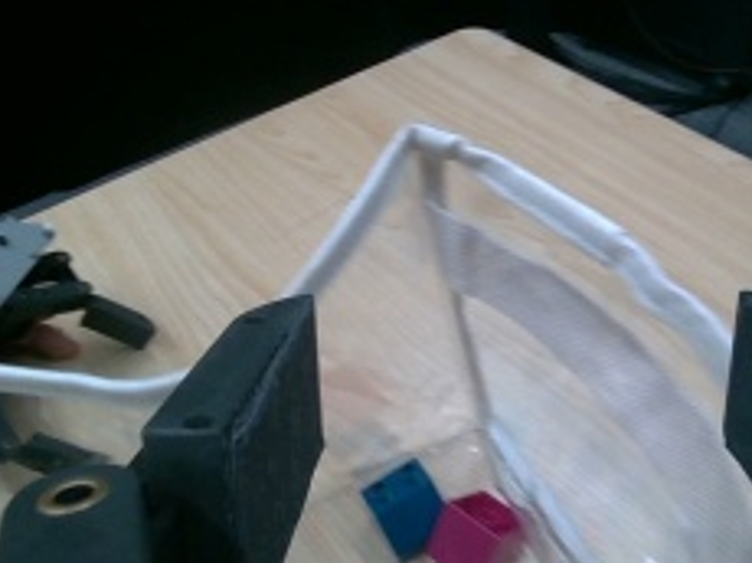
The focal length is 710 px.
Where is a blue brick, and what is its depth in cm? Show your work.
Location: (403, 499)
Edge pixels: (390, 475), (427, 541)
Size in pixels = √((427 - 390)² + (541 - 475)²) = 76 px
True size ≈ 3.4 cm
Distance = focal length · true size / size in pixels = 710 · 3.4 / 76 = 31.8 cm
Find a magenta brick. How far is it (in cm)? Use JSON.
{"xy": [475, 538], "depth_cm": 31.0}
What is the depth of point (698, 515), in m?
0.196
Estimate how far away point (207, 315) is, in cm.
45.7
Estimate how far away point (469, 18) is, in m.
1.657
